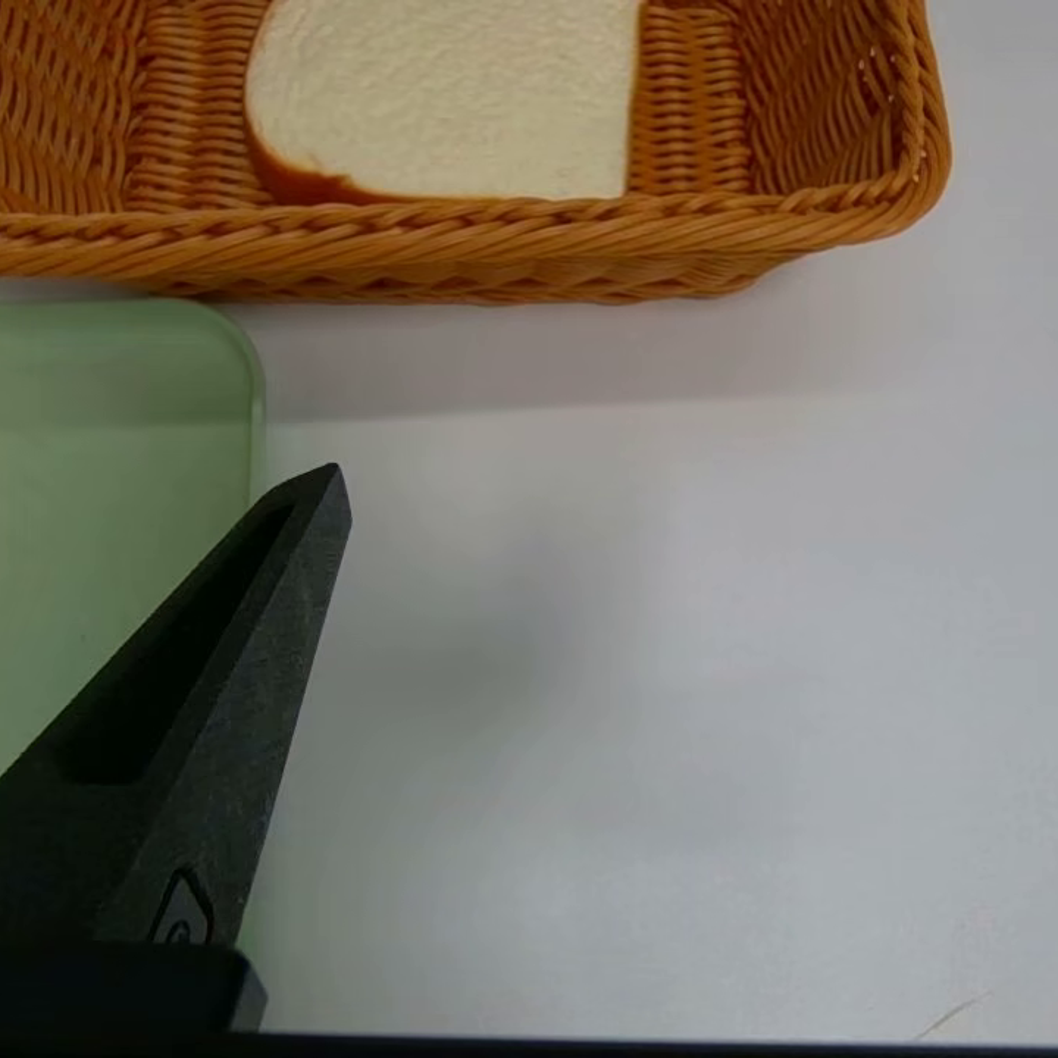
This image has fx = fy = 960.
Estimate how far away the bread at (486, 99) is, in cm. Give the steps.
True span ≈ 12.9 cm
Edges: (246, 99), (631, 99)
Apparent span = 631 - 246 = 385 px
Distance = focal length · true span / apparent span = 960 · 12.9 / 385 = 32.2 cm
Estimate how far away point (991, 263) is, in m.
0.37
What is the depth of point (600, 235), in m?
0.26
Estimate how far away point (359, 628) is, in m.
0.30
